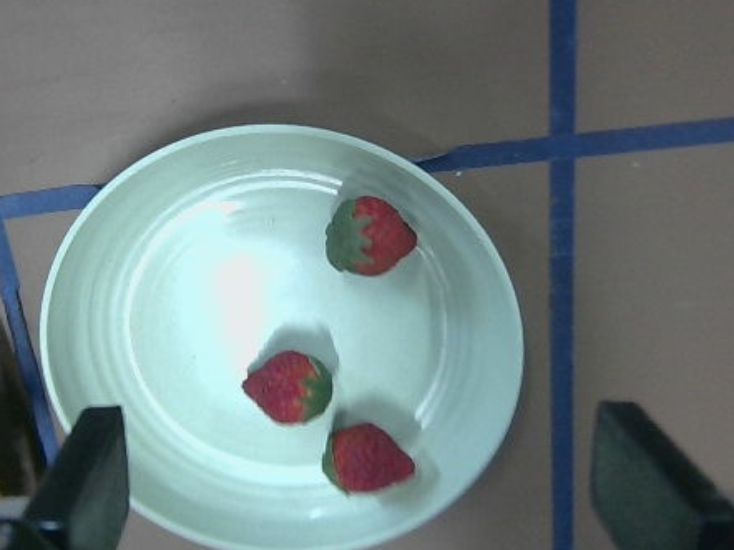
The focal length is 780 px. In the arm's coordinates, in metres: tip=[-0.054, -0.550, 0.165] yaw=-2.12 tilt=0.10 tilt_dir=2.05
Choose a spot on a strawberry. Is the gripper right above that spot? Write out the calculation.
Strawberry: pixel (367, 233)
Spot straight below the gripper: (360, 228)
Offset right in the picture ≈ 0.002 m
Offset up in the picture ≈ -0.002 m
Picture right, in the arm's axes = (cos(yaw), sin(yaw)) = (cos(-2.12), sin(-2.12)) = (-0.522, -0.853)
Picture up, in the arm's axes = (-sin(yaw), cos(yaw)) = (0.853, -0.522)
Move = offset right * picture right + offset up * picture up = 0.002 * (-0.522, -0.853) + (-0.002) * (0.853, -0.522) = (-0.003, -0.001) m
Target = tip + move = (-0.054, -0.550) + (-0.003, -0.001) = (-0.057, -0.551) m
Length of the move = sqrt((-0.003)^2 + (-0.001)^2) = 0.003 m
Lined up (within 0.02 m)? 0.003 < 0.02, so yes
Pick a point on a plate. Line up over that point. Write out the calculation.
Plate: pixel (191, 273)
Spot straight below the gripper: (360, 228)
Offset right in the picture ≈ -0.071 m
Offset up in the picture ≈ -0.029 m
Picture right, in the arm's axes = (cos(yaw), sin(yaw)) = (cos(-2.12), sin(-2.12)) = (-0.522, -0.853)
Picture up, in the arm's axes = (-sin(yaw), cos(yaw)) = (0.853, -0.522)
Move = offset right * picture right + offset up * picture up = -0.071 * (-0.522, -0.853) + (-0.029) * (0.853, -0.522) = (0.012, 0.076) m
Target = tip + move = (-0.054, -0.550) + (0.012, 0.076) = (-0.042, -0.474) m
Length of the move = sqrt(0.012^2 + 0.076^2) = 0.077 m
Lined up before moving (within 0.02 m)? 0.077 >= 0.02, so no
